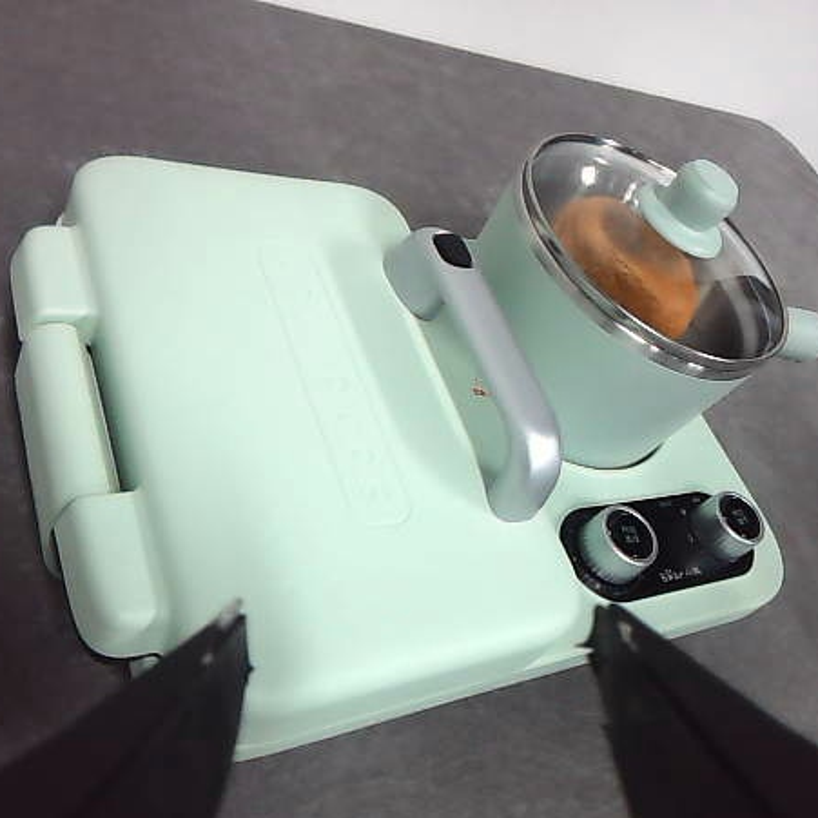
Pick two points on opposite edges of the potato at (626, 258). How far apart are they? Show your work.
Real size ≈ 8.8 cm
Opposite edges: (563, 205), (694, 315)
Size in pixels = √((694 - 563)² + (315 - 205)²) = 171 px
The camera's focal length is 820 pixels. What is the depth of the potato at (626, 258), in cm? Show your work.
Distance from the camera = focal length · real size / size in pixels = 820 · 8.8 / 171 = 42.2 cm
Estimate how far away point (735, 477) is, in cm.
48.8
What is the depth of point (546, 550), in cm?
34.5
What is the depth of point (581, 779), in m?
0.392
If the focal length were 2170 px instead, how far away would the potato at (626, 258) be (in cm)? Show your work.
Distance from the camera = focal length · real size / size in pixels = 2170 · 8.8 / 171 = 111.7 cm
